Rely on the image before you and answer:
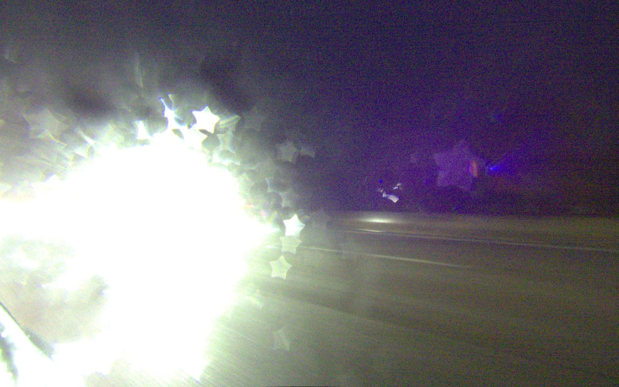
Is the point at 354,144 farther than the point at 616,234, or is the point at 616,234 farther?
the point at 354,144

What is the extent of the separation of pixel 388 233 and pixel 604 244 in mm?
6088

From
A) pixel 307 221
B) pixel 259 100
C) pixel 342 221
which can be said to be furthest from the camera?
pixel 307 221

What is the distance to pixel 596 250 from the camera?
320 inches

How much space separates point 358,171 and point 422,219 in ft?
115

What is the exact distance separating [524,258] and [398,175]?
36.6 meters

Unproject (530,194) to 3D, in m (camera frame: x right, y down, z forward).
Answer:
(22.07, 0.23, 31.50)

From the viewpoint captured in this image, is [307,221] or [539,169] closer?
[307,221]

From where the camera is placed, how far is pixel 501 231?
1019 cm

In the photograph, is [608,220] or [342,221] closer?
[608,220]

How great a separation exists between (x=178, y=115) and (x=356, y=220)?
1275cm

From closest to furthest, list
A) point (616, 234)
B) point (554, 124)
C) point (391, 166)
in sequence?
point (616, 234) → point (554, 124) → point (391, 166)

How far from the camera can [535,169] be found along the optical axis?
3117cm

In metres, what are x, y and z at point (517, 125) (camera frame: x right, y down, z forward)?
(20.71, -6.27, 31.25)

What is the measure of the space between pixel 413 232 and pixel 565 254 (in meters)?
5.01

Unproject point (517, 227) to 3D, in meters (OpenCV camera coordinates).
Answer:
(6.65, 1.05, 10.04)

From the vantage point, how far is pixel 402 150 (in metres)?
42.4

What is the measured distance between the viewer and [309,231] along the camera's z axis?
1313 cm

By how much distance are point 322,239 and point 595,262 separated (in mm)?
6683

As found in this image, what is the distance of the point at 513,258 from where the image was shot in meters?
7.07

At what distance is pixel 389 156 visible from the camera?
42.7 meters

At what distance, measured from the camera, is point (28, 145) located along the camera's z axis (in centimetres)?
354

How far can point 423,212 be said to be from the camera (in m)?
11.9
